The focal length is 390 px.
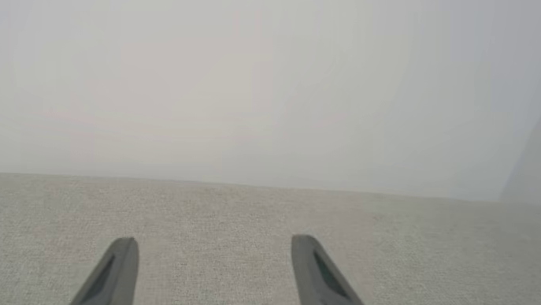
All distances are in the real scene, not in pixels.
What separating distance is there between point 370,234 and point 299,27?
13.47 inches

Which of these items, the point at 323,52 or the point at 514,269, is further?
the point at 323,52

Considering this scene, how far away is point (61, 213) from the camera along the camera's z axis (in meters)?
0.348

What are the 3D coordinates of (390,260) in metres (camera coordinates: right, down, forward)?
(0.110, 0.099, 0.357)

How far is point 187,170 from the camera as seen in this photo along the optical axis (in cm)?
64.0

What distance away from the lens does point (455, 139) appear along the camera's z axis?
2.418 ft

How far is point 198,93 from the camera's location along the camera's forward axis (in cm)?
60.0

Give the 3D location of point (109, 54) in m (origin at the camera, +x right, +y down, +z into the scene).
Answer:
(-0.239, -0.146, 0.549)

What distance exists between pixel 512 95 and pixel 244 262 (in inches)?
24.88

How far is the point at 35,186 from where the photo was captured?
0.396 m

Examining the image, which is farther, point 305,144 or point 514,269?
point 305,144

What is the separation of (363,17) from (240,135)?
0.259 m

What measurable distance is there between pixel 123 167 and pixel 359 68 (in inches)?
16.48

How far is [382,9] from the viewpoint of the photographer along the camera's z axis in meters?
0.611

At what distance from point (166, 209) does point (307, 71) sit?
349mm

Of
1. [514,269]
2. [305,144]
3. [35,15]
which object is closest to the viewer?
[514,269]

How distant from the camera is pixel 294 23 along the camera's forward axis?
592mm

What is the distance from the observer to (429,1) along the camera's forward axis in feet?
2.036

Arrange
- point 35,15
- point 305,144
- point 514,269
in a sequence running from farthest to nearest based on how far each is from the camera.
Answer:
point 305,144, point 35,15, point 514,269

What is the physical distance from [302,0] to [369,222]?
0.344 metres

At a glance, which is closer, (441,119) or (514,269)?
(514,269)

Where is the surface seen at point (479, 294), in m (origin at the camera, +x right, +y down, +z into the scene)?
(0.176, 0.120, 0.334)

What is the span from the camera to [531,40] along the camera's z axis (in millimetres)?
687
